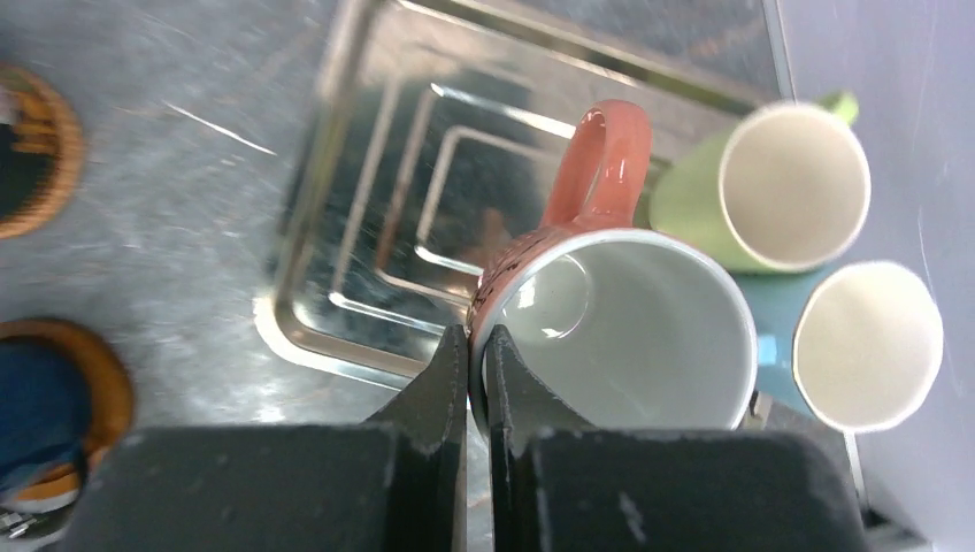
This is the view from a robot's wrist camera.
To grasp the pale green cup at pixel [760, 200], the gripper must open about 75mm.
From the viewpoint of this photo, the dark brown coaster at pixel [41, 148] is 281mm away.
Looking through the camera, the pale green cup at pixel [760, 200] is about 296mm away.
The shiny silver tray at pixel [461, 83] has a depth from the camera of 324mm.
